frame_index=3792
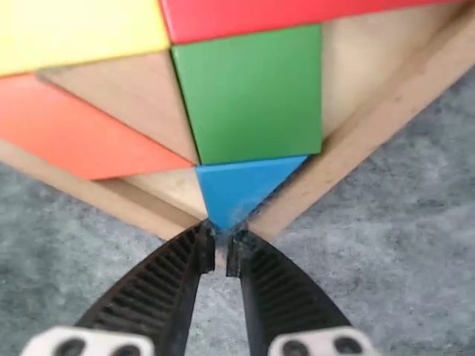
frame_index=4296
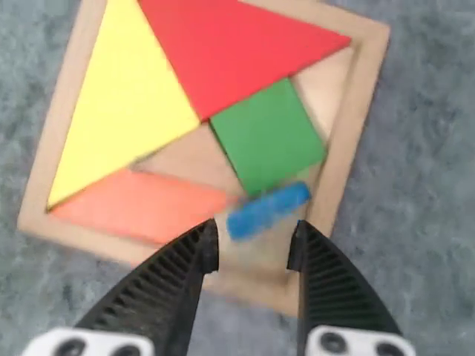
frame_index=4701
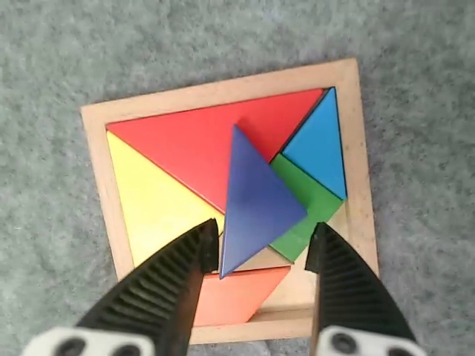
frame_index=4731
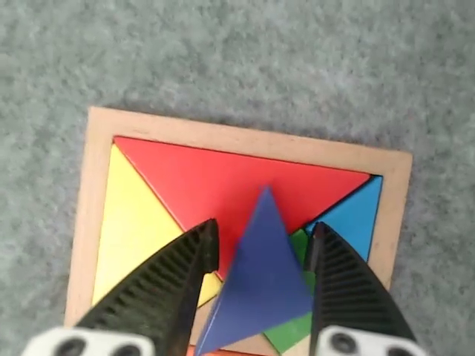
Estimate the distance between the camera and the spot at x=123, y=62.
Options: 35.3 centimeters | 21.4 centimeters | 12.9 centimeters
12.9 centimeters
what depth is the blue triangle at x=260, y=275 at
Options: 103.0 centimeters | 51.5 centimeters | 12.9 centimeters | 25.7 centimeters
12.9 centimeters
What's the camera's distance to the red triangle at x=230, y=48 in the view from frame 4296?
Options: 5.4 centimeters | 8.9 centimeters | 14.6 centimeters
14.6 centimeters
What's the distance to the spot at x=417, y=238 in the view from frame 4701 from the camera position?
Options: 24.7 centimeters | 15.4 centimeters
15.4 centimeters
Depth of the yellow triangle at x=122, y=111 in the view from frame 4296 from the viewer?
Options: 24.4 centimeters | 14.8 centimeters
14.8 centimeters
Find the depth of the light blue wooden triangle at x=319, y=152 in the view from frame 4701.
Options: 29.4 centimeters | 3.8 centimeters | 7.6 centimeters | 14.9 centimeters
14.9 centimeters
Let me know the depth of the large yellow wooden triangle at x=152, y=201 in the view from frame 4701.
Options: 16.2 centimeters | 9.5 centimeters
16.2 centimeters
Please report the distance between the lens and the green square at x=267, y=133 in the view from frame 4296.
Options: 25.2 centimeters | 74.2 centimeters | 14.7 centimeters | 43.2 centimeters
14.7 centimeters
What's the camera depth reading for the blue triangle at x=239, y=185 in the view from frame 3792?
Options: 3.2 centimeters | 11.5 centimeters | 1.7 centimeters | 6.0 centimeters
11.5 centimeters
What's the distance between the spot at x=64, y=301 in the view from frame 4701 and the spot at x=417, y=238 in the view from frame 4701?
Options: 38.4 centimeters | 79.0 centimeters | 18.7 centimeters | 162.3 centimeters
18.7 centimeters
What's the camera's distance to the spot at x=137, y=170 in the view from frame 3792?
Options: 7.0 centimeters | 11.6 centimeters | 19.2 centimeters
11.6 centimeters
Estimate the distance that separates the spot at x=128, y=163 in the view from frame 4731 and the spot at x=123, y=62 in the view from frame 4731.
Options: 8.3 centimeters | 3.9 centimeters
3.9 centimeters
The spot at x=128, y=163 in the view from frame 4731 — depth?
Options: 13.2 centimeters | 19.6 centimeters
13.2 centimeters
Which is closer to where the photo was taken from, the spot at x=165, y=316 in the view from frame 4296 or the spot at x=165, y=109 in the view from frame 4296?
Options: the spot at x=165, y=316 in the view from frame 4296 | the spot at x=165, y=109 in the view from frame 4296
the spot at x=165, y=316 in the view from frame 4296
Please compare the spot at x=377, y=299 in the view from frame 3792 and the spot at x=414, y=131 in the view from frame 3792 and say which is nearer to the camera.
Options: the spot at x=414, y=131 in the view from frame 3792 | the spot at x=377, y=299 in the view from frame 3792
the spot at x=414, y=131 in the view from frame 3792
